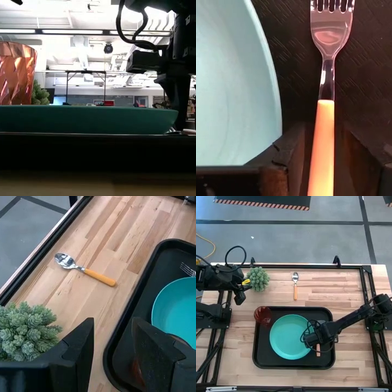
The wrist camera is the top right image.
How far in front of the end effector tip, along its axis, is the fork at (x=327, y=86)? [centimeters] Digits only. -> 1.1
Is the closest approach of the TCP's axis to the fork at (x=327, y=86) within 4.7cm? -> yes
